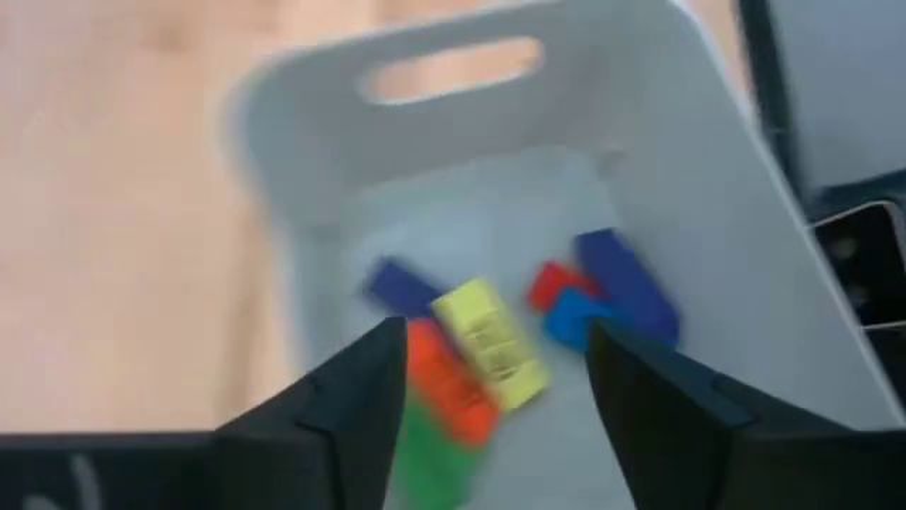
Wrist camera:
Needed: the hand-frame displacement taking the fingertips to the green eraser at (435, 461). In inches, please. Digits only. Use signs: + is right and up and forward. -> (-0.7, -2.7, +1.3)
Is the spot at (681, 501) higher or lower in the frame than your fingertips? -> lower
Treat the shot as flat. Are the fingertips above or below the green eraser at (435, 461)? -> above
